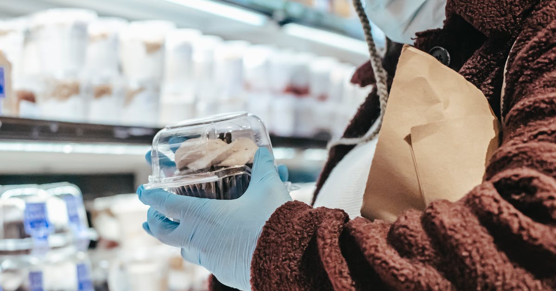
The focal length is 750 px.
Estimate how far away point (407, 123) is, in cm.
66.2
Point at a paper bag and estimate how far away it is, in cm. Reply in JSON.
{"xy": [428, 139], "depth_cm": 65.2}
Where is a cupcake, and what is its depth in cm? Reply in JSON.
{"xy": [218, 164], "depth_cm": 73.4}
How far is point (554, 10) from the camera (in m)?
0.62
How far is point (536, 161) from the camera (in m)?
0.57
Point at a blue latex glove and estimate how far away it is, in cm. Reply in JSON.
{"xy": [218, 222], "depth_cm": 70.2}
